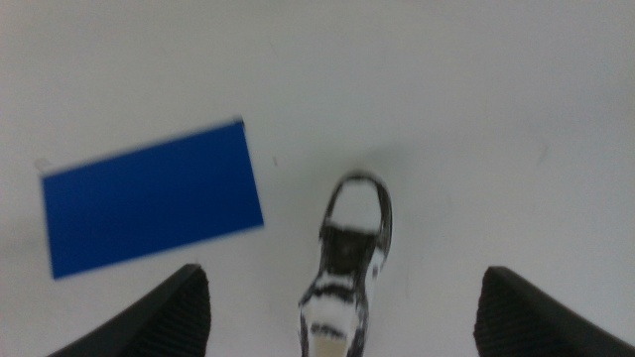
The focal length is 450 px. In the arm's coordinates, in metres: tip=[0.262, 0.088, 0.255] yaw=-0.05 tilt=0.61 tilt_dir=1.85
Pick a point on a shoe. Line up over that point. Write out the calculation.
Shoe: at (347, 267)
Where the gripper would land: (393, 288)
Offset right in the image ~ -0.026 m
Offset up in the image ~ 0.014 m
Image right, in the arm's axes = (cos(yaw), sin(yaw)) = (cos(-0.05), sin(-0.05)) = (0.999, -0.050)
Image up, in the arm's axes = (-sin(yaw), cos(yaw)) = (0.050, 0.999)
Move = offset right * image right + offset up * image up = -0.026 * (0.999, -0.050) + 0.014 * (0.050, 0.999) = (-0.025, 0.015) m
New position = tip + move = (0.262, 0.088) + (-0.025, 0.015) = (0.237, 0.103) m
Length of the move = sqrt((-0.025)**2 + 0.015**2) = 0.029 m
Lined up already (within 0.02 m)? 0.029 >= 0.02, so no
